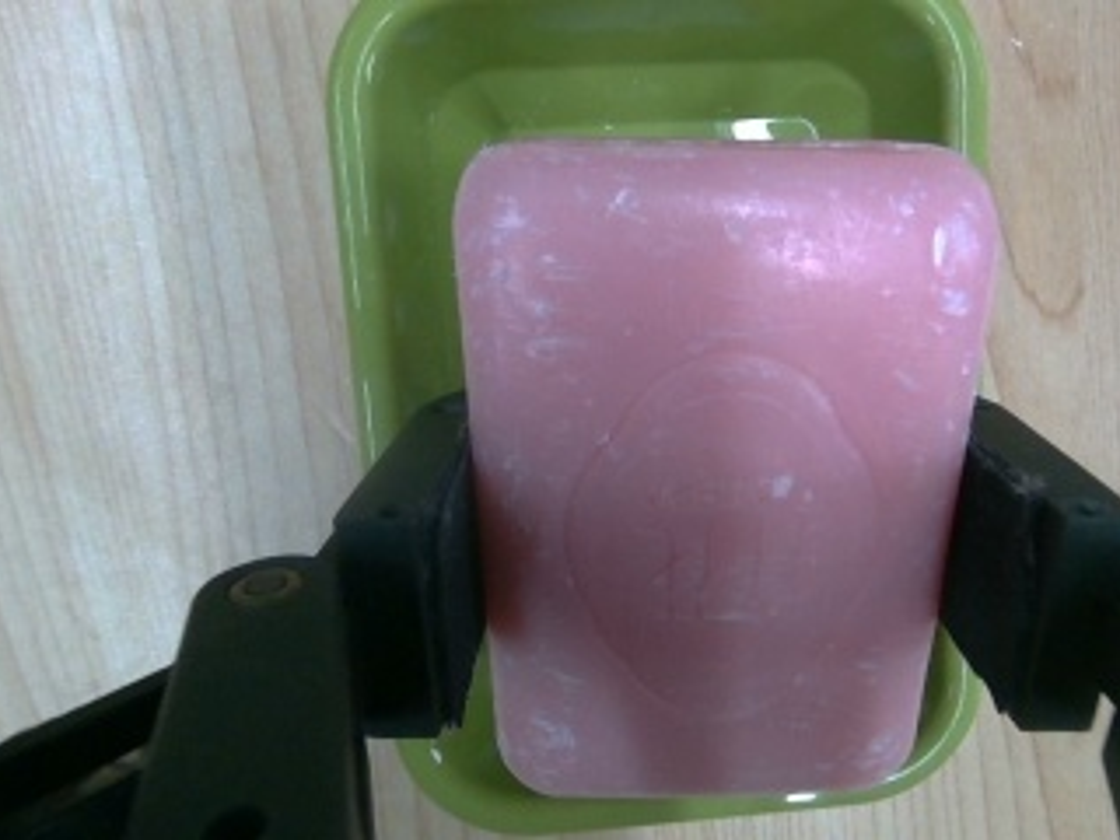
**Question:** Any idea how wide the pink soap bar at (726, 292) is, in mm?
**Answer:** I'd estimate 44 millimeters.

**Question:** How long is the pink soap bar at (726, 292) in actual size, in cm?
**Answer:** Somewhere around 6.2 centimeters.

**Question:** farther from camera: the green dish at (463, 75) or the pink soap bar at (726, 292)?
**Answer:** The more distant is the green dish.

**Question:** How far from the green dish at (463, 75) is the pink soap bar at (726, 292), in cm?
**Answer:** Close to 7.4 centimeters.

